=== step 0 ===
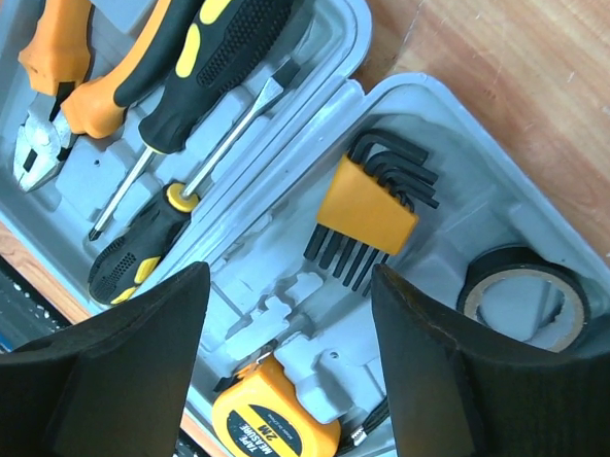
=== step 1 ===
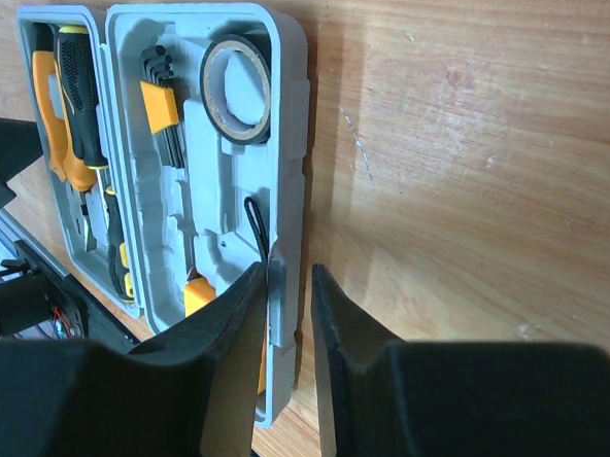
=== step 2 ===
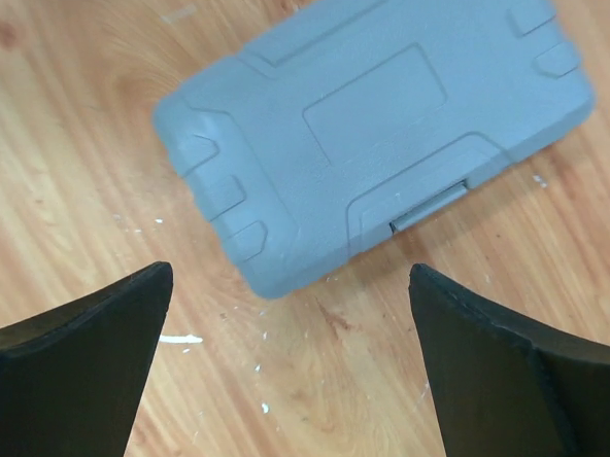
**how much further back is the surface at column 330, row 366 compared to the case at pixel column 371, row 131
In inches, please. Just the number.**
2.4

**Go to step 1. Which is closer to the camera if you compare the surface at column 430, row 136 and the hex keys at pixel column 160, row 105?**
surface at column 430, row 136

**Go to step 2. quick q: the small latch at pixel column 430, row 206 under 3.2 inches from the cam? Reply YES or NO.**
NO

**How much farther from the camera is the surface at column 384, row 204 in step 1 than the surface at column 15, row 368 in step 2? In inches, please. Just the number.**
3.1

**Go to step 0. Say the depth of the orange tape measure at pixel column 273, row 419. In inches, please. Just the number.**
7.5

